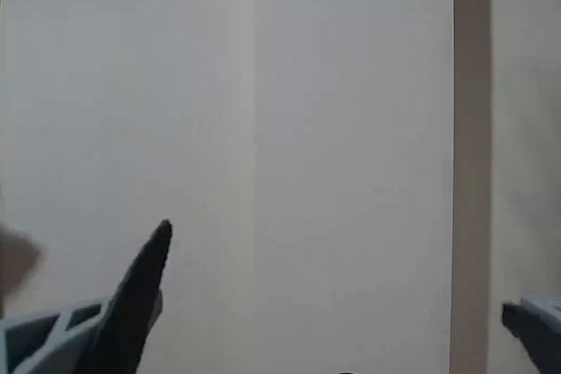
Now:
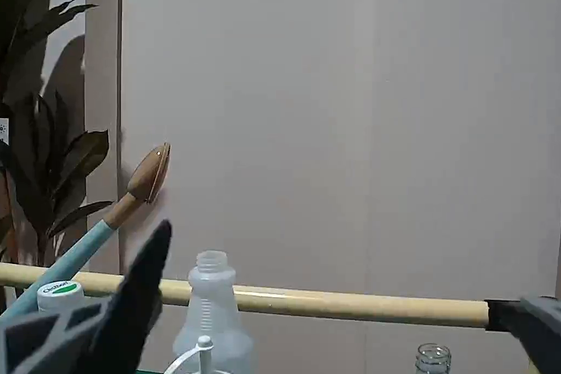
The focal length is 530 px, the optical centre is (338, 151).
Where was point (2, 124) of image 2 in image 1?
out of view
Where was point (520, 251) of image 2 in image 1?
[412, 301]
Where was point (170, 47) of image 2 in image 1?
[46, 96]
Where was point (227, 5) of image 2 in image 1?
[106, 51]
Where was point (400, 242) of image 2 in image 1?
[286, 297]
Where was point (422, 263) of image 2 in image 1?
[310, 318]
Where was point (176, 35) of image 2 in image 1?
[52, 84]
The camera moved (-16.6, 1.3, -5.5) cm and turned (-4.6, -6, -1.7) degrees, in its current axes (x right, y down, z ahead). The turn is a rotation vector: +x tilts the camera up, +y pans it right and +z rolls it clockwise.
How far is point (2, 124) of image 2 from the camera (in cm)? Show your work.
In image 1: out of view, so can't triangulate
Depth by eye ≈ 129.9 cm
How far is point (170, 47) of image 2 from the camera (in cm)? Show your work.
In image 1: (46, 96)
Lens distortion: too large to triangulate
Depth by eye ≈ 159.9 cm
